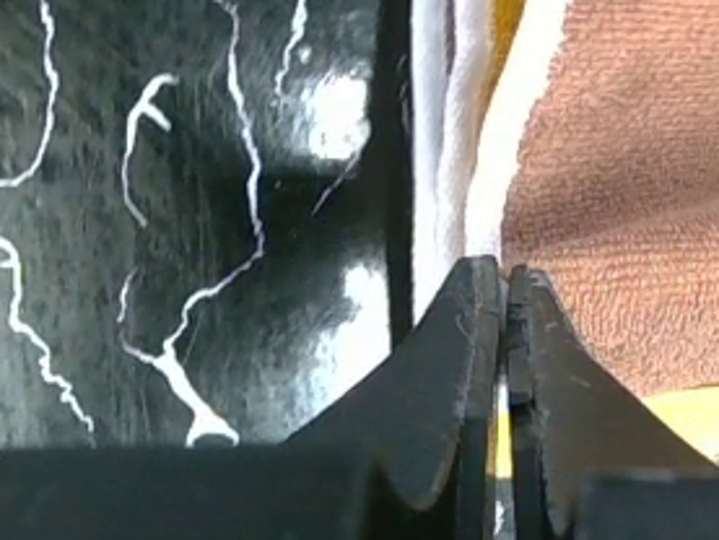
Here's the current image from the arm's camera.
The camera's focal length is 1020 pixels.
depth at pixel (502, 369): 4 inches
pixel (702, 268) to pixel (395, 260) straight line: 3 inches
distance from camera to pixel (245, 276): 8 inches
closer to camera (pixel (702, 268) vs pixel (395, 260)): Pixel (702, 268)
